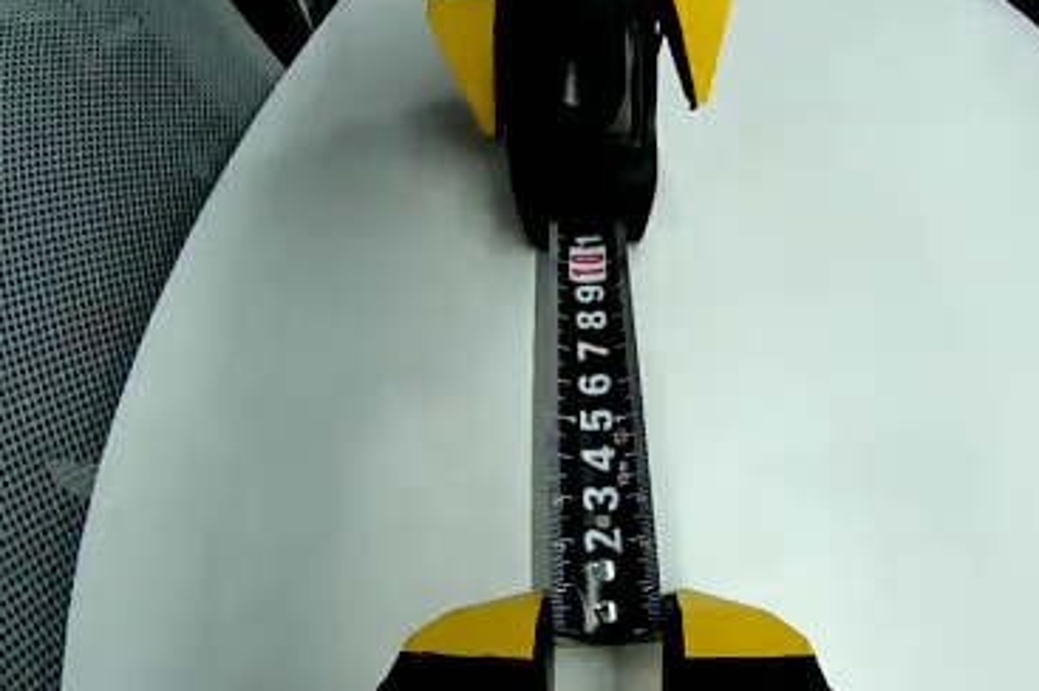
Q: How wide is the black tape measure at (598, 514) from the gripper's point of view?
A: 2.1 centimeters.
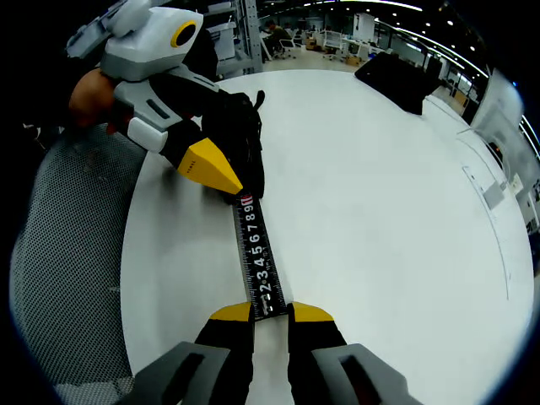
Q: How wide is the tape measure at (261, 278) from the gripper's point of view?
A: 2.3 centimeters.
